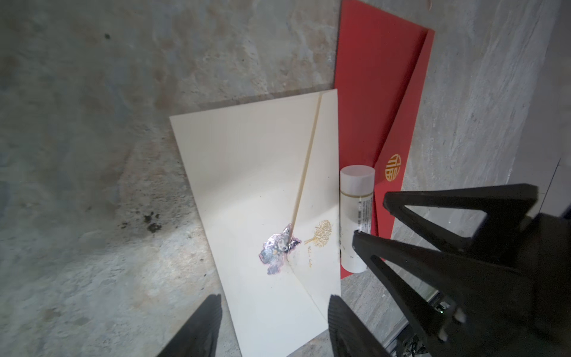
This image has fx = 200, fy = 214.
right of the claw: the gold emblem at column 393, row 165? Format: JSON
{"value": true}
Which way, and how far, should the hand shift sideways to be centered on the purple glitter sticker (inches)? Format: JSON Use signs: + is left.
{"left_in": -0.3}
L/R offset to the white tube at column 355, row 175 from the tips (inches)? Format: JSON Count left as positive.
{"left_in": -2.5}
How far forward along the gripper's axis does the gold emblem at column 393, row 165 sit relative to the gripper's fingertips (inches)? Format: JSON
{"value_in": 4.9}
